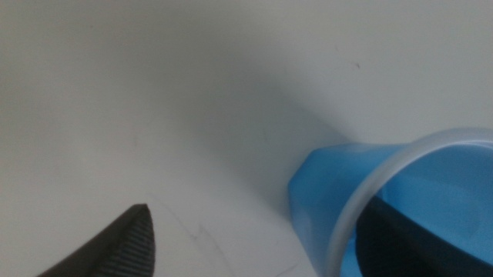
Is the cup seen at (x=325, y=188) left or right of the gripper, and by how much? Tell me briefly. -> 29 mm to the right, approximately.
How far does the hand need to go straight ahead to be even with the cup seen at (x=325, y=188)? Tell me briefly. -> 28 mm.
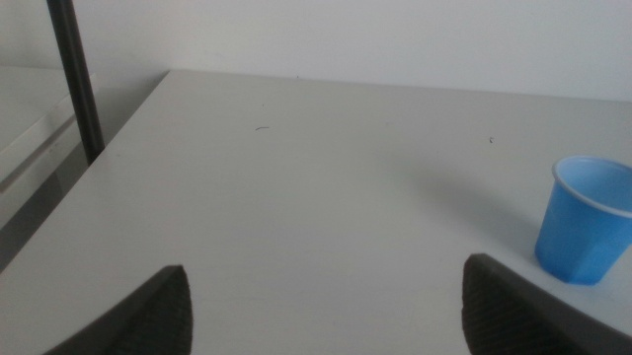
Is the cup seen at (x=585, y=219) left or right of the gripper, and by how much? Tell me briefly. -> 173 mm to the right, approximately.
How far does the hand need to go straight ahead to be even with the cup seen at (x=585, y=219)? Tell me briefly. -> 165 mm.
